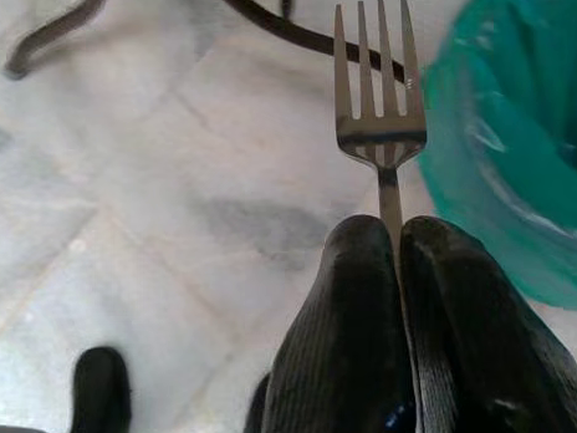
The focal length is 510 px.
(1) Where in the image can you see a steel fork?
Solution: <382, 139>
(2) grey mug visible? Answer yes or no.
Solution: no
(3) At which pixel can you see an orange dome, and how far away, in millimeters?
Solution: I don't see any orange dome in this image.
